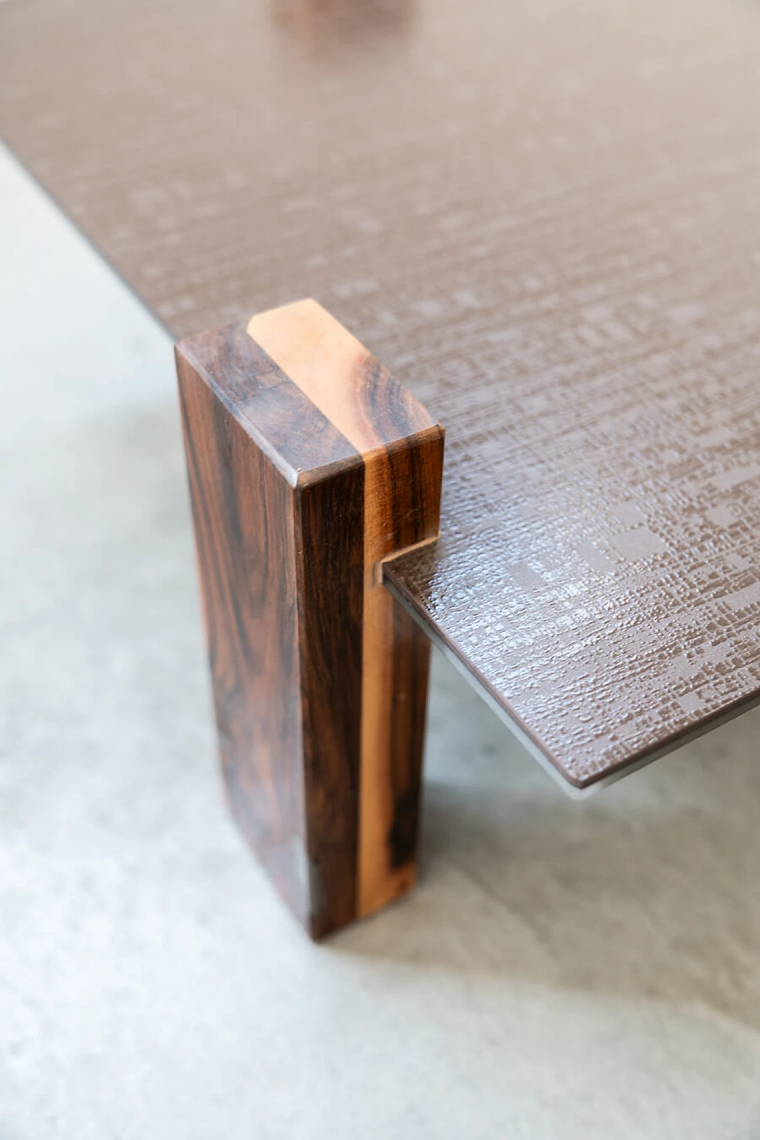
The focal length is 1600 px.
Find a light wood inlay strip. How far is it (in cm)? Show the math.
Location: (384, 487)
Edge pixels: (334, 318), (402, 893)
Size in the image = √((402 - 334)² + (893 - 318)²) = 579 px
Real size ≈ 32.0 cm
Depth = focal length × real size / size in the image = 1600 × 32.0 / 579 = 88.4 cm
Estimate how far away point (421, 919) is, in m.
1.176
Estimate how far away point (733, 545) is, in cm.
87.7
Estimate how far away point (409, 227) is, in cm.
113.6
